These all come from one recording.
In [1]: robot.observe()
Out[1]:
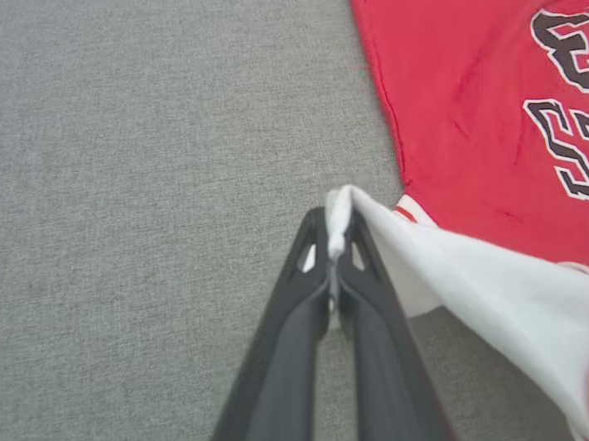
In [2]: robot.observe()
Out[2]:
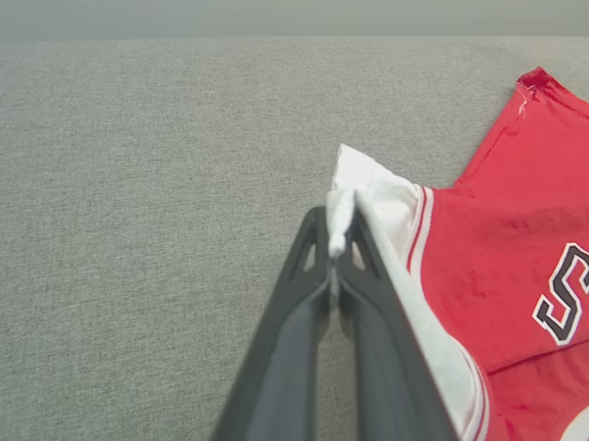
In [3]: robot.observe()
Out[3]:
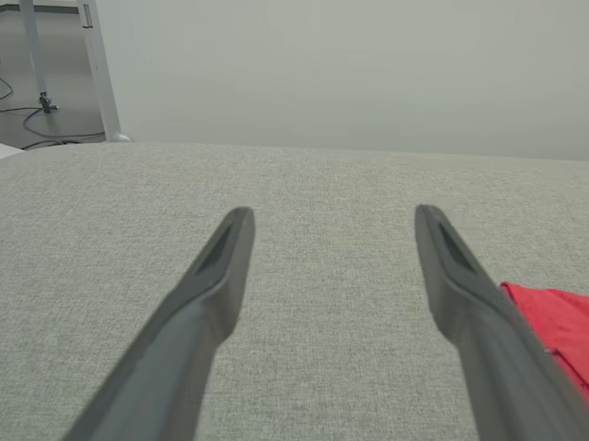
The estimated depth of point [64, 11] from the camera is 2.388 m.
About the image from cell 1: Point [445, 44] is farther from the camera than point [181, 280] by 0.054 m.
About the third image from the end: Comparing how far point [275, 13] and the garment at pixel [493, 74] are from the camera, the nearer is the garment at pixel [493, 74].
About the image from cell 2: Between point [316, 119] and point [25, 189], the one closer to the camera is point [25, 189].
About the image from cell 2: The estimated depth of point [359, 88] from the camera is 0.351 m.
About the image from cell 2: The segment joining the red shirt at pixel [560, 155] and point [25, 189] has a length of 0.371 m.
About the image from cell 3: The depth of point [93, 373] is 0.214 m.
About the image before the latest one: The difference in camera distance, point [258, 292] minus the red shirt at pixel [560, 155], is -0.082 m.
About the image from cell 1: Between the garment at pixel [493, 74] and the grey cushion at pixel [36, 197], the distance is 0.255 m.
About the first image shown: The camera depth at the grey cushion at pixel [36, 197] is 0.202 m.
